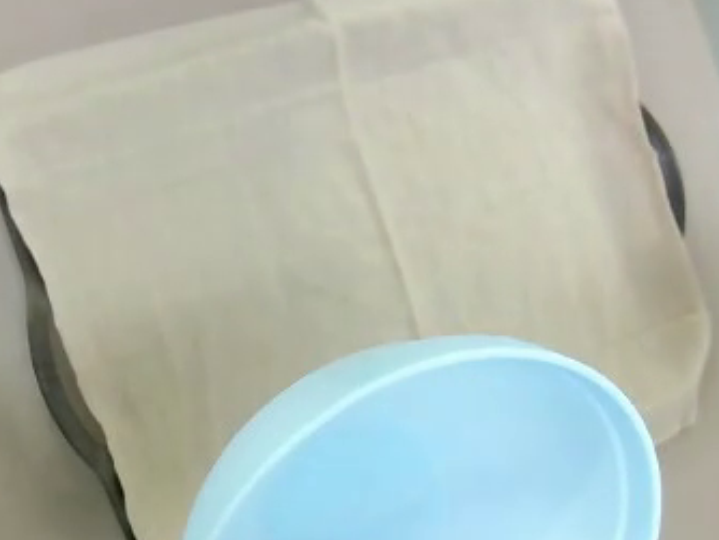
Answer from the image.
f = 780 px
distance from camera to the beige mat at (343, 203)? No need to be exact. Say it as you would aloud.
Forty-six centimetres

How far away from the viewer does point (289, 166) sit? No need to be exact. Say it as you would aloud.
Forty-five centimetres

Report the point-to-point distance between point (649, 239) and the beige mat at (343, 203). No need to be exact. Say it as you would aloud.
Twenty-one centimetres

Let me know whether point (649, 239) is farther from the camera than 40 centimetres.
Yes

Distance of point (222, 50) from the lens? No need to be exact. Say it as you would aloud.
Forty-four centimetres

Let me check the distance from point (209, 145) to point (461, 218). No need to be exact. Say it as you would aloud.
Sixteen centimetres

